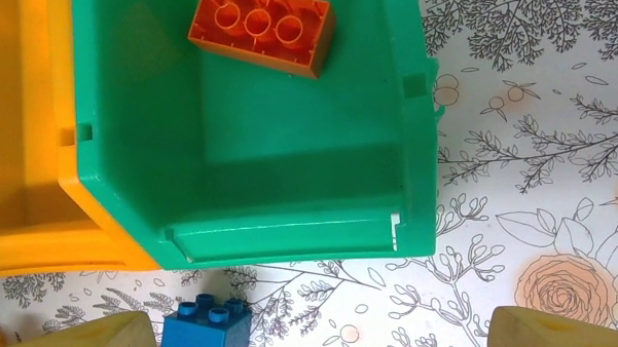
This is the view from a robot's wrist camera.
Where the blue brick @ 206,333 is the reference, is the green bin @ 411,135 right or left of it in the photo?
right

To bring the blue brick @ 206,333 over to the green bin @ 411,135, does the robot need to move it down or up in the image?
up

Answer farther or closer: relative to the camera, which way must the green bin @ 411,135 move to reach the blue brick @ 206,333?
farther

